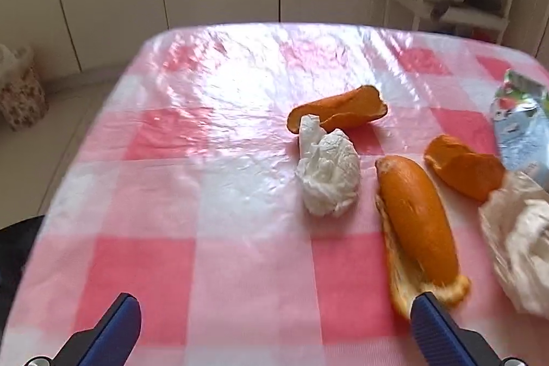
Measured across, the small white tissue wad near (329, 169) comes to 3.3 cm.
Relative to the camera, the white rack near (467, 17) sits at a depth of 71.7 cm.
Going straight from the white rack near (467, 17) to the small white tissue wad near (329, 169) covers 90.6 cm.
